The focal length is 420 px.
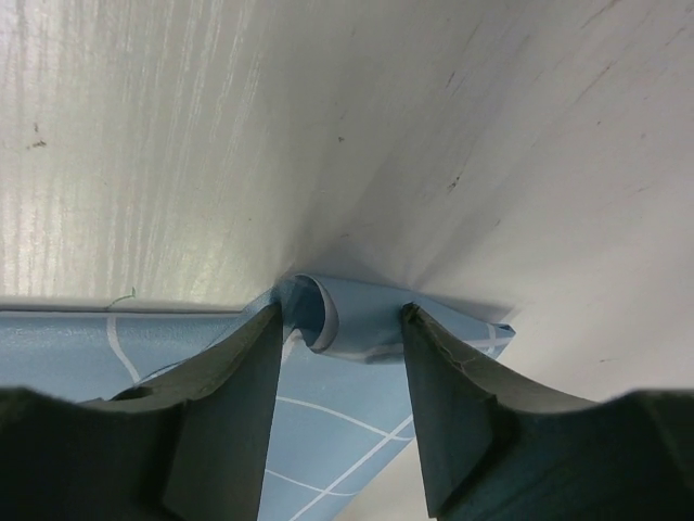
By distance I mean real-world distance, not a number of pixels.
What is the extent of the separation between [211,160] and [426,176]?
0.056 m

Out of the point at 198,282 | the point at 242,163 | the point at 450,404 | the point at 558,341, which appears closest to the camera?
the point at 450,404

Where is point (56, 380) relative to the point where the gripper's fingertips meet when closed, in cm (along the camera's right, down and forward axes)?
(-11.1, 2.9, 1.3)

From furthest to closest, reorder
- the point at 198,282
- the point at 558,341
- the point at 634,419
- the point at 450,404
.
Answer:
1. the point at 558,341
2. the point at 198,282
3. the point at 450,404
4. the point at 634,419

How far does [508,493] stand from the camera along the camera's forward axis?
61mm

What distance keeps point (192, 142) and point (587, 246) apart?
0.129 meters

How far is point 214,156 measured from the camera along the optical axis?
0.104 meters

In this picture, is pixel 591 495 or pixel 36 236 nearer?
pixel 591 495

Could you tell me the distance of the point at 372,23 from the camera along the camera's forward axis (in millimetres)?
86

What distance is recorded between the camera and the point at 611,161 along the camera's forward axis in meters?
0.119

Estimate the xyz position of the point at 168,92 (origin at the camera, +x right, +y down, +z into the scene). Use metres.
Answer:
(-0.039, -0.037, 0.092)

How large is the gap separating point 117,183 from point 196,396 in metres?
0.065

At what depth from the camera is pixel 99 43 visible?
0.083m

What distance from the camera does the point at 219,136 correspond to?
0.329ft

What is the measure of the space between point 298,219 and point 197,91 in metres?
0.043

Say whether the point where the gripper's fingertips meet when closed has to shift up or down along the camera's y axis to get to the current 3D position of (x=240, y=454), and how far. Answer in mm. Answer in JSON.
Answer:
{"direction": "down", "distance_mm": 23}

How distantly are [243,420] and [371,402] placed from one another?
112 millimetres

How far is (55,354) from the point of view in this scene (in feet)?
0.490

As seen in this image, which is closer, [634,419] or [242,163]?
[634,419]

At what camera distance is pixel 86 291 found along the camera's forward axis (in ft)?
0.437

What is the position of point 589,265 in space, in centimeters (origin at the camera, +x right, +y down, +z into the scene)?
(8.8, 0.1, 15.2)

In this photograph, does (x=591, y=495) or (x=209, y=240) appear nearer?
(x=591, y=495)

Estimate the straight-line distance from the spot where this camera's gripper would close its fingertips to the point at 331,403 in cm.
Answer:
6.9

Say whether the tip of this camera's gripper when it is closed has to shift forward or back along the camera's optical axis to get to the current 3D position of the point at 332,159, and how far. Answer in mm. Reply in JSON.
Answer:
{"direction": "back", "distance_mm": 41}

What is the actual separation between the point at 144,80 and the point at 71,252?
0.060 metres

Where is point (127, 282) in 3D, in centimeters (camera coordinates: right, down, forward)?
(-6.9, 0.7, 13.3)

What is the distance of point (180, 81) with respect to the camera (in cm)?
9.0
